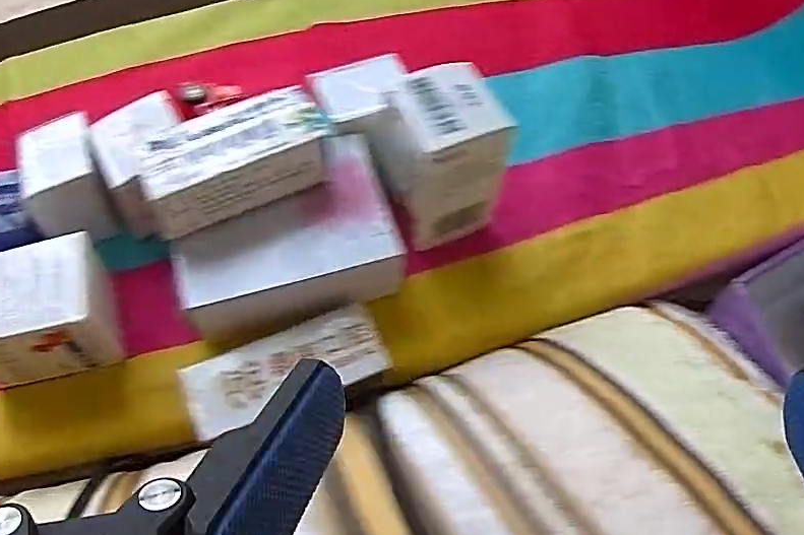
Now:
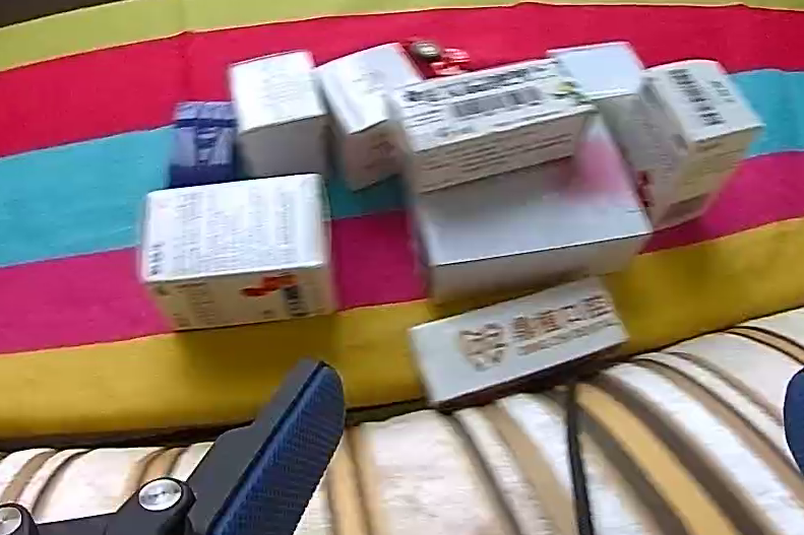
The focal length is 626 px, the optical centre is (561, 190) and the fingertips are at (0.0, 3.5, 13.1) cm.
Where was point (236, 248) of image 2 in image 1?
[19, 310]
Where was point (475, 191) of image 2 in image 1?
[229, 230]
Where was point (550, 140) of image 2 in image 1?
[291, 171]
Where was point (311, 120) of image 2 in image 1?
[82, 179]
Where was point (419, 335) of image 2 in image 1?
[186, 377]
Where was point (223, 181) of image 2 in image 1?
[16, 245]
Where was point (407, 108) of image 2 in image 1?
[147, 158]
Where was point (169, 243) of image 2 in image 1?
out of view
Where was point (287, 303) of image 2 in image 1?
[75, 355]
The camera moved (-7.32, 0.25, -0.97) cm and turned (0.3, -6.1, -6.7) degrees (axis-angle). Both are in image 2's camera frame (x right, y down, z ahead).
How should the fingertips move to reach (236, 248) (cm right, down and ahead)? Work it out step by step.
Match in image 1: (19, 310)
Lens distortion: too large to triangulate
Depth by eye: about 19.0 cm
Right of the camera: about -11.0 cm
Down from the camera: about 2.0 cm
From the fingertips = (right, down, depth) - fingertips = (-11.0, 2.0, 19.0) - (0.0, 3.5, 13.1) = (-11.0, -1.5, 5.9) cm
Would closing now pinch that exact spot? no
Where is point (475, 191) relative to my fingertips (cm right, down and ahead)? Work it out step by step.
Match in image 1: (229, 230)
Lens distortion: too large to triangulate
Depth by eye: about 23.6 cm
Right of the camera = (x - centre x) * depth / focal length = (475 - 561) * 23.6 / 626 = -3.2 cm
Down from the camera = (y - centre y) * depth / focal length = (191 - 190) * 23.6 / 626 = 0.0 cm
From the fingertips = (right, down, depth) - fingertips = (-3.2, 0.0, 23.6) - (0.0, 3.5, 13.1) = (-3.2, -3.5, 10.5) cm
Would closing now pinch that exact spot? no
